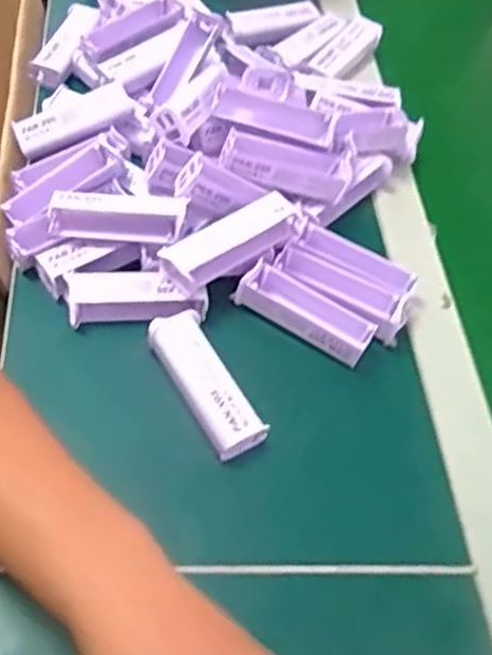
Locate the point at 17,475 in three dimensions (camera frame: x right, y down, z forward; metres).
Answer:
(-0.115, 0.074, 0.361)

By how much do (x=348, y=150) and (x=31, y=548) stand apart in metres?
0.393

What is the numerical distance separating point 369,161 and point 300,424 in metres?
0.243

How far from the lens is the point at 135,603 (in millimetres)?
334

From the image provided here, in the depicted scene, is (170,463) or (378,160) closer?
(170,463)

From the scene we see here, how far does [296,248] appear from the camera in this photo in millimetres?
556

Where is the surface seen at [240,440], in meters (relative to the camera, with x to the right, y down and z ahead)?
(-0.005, 0.070, 0.471)

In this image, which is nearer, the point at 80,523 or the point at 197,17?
the point at 80,523

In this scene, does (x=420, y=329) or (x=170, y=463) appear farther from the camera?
(x=420, y=329)

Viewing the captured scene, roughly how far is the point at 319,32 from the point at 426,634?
1.816ft

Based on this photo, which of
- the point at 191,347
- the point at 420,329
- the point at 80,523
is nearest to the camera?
the point at 80,523

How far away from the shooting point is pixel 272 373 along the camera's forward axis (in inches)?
21.15

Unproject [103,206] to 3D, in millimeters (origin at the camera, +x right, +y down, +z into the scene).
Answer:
(-105, -89, 518)

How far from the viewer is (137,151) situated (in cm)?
61.2

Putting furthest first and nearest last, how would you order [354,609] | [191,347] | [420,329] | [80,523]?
[420,329] → [191,347] → [354,609] → [80,523]

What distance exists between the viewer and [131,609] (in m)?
0.332

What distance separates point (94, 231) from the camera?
52.8 centimetres

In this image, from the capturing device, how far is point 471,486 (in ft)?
1.734

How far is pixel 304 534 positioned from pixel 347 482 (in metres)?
0.048

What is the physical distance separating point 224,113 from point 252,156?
0.048 metres

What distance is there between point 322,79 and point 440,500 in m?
0.393

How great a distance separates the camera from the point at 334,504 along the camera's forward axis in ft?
1.601

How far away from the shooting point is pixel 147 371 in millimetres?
516
